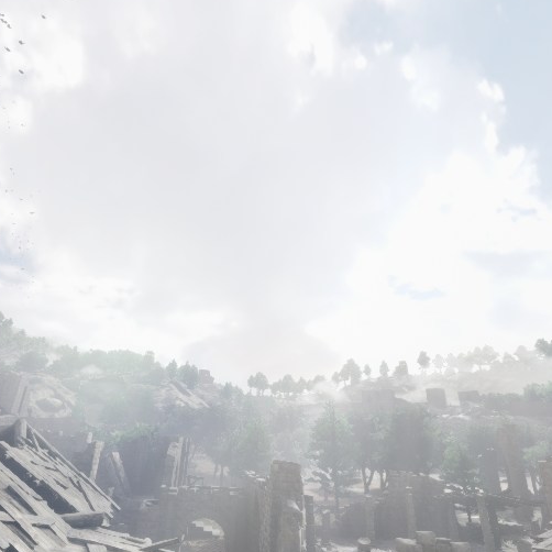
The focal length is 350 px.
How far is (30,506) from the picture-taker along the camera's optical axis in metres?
8.88

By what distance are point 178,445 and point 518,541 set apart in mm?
29686

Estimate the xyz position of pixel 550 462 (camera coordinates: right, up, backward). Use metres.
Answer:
(17.78, -12.42, -23.70)

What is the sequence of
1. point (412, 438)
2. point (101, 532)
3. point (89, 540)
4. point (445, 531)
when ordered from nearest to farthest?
1. point (89, 540)
2. point (101, 532)
3. point (445, 531)
4. point (412, 438)

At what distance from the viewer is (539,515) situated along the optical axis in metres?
41.1

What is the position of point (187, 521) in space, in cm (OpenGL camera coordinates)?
(-558, -1549, -2039)

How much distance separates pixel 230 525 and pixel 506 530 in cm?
2597

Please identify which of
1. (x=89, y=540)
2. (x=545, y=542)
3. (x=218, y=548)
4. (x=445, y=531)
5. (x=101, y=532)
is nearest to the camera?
(x=89, y=540)

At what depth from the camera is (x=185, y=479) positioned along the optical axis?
37.3 metres

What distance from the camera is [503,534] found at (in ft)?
99.7

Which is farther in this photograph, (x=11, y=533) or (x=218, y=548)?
(x=218, y=548)

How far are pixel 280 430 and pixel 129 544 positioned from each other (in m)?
56.3

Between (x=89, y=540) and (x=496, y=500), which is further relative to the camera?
(x=496, y=500)

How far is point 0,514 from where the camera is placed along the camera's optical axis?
301 inches

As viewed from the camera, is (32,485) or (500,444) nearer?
(32,485)

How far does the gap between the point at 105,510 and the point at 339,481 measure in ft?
100

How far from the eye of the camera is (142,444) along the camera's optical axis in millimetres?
37953

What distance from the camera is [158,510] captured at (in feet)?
66.8

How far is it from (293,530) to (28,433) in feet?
40.8

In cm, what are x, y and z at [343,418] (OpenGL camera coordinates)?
(746, -1647, -3943)

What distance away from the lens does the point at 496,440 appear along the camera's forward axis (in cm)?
4517

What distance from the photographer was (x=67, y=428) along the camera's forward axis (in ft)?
168

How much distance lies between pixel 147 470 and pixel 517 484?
4203cm
